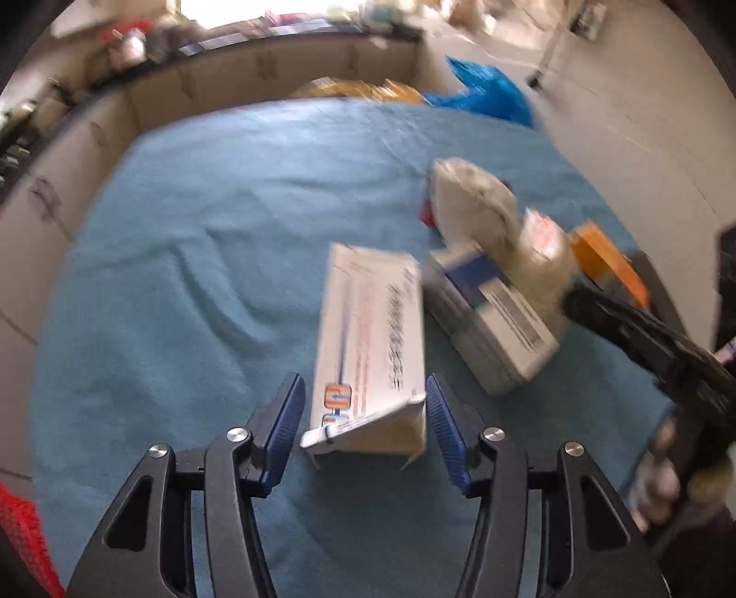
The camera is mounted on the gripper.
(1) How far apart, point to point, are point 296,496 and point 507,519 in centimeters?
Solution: approx. 9.6 centimeters
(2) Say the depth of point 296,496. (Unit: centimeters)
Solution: approx. 10.5 centimeters
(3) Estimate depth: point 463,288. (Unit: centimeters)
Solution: approx. 13.2 centimeters
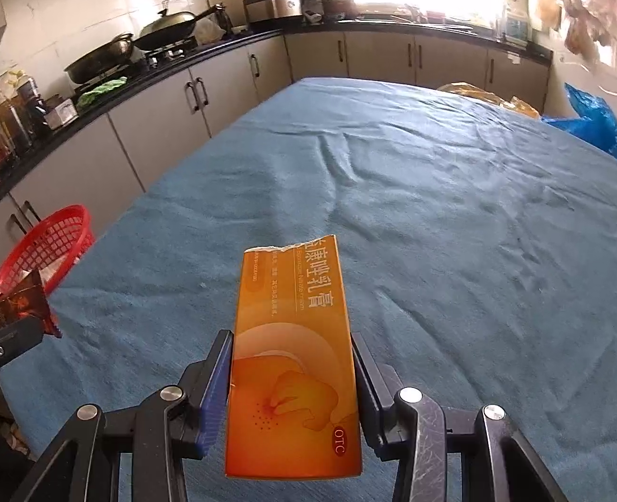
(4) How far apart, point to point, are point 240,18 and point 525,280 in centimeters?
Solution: approx. 199.2 centimeters
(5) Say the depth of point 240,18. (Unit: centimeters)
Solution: approx. 136.9 centimeters
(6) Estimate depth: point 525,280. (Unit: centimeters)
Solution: approx. 17.1 centimeters
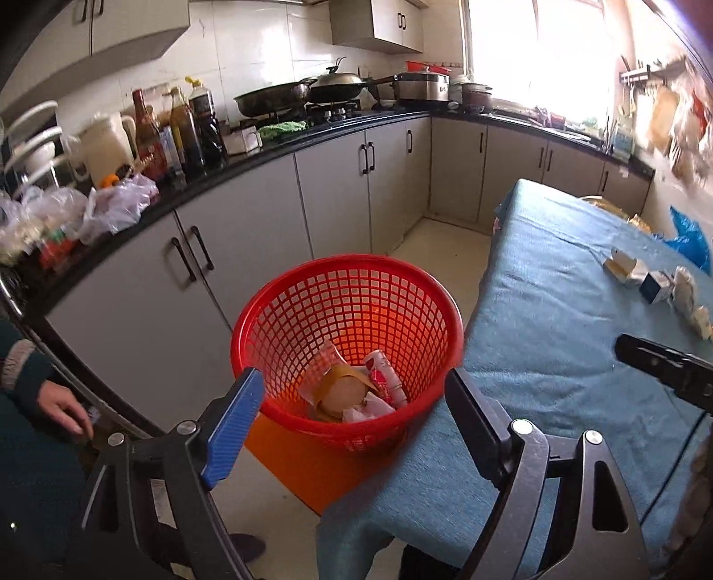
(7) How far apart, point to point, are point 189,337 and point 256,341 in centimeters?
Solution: approx. 51.4 centimeters
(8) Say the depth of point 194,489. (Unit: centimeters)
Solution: approx. 4.4 centimeters
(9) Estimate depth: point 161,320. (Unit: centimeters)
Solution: approx. 54.6 centimeters
